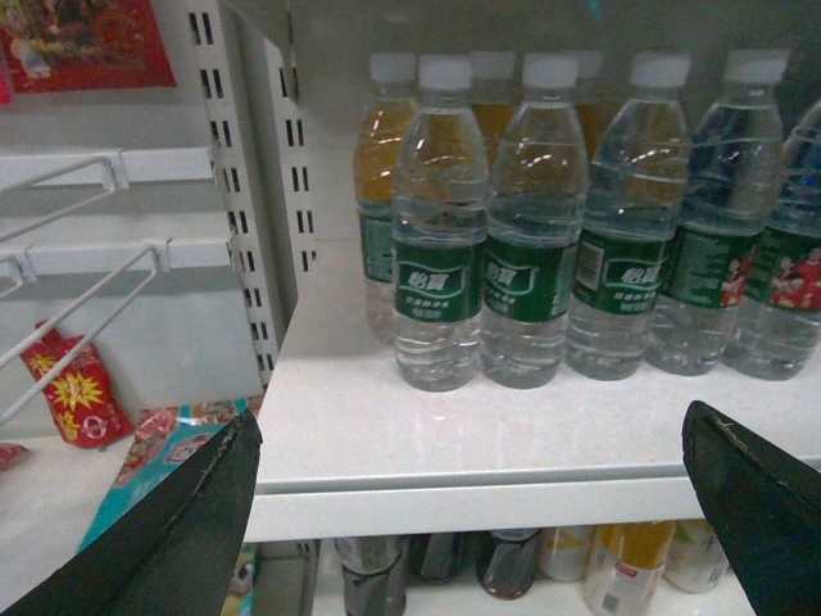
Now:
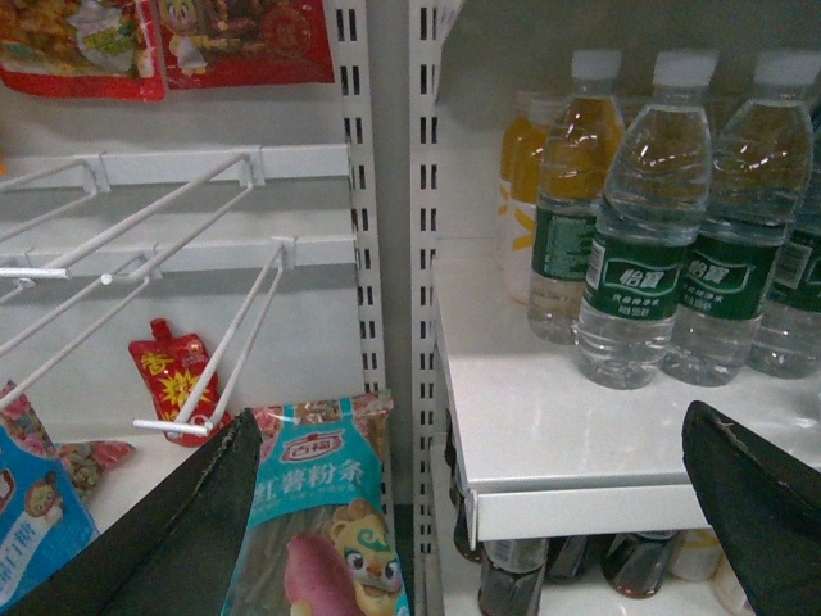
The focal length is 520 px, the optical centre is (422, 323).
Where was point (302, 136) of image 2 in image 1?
[166, 140]
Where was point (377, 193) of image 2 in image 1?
[258, 195]
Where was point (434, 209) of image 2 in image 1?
[309, 211]
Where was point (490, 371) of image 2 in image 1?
[314, 373]
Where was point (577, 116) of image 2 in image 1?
[379, 119]
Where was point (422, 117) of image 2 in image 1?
[287, 120]
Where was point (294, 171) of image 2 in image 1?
[157, 174]
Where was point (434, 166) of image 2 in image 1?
[304, 168]
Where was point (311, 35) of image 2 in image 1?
[143, 39]
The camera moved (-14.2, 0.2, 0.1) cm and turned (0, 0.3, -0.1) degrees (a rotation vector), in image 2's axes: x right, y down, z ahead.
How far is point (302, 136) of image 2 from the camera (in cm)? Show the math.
Same point in image 1: (166, 140)
Lens distortion: small
Corrected for the turn = (166, 140) rotated by (0, -0.3, 0.1) degrees = (163, 139)
Shift in x = 163 − 302 = -139 px
Pixels from centre = 163 − 422 = -259 px
Depth = (focal length × move right − pixels from centre × move ahead) / shift = (520 × (-14.2) − (-259) × 0.1) / (-139) = (-7384 − (-25.9)) / (-139) = -7358.1 / (-139) = 52.9 cm
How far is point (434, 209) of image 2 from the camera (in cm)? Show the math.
Same point in image 1: (309, 211)
Lens distortion: small
Corrected for the turn = (309, 211) rotated by (0, -0.3, 0.1) degrees = (306, 211)
Shift in x = 306 − 434 = -128 px
Pixels from centre = 306 − 422 = -116 px
Depth = (focal length × move right − pixels from centre × move ahead) / shift = (520 × (-14.2) − (-116) × 0.1) / (-128) = (-7384 − (-11.6)) / (-128) = -7372.4 / (-128) = 57.6 cm
